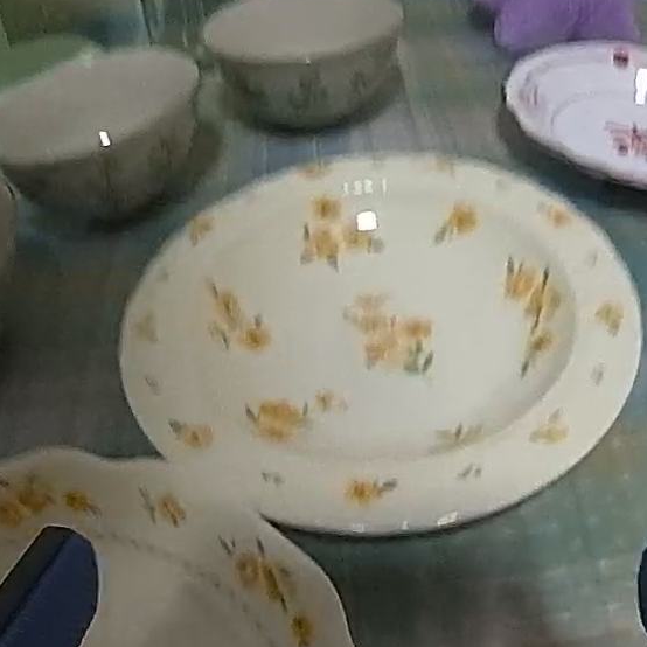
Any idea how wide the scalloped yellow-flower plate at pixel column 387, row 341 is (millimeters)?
It's about 201 millimeters across.
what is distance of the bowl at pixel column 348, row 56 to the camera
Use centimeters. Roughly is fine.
About 37 centimeters.
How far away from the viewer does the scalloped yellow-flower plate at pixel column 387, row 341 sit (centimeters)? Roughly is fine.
That's 30 centimeters.
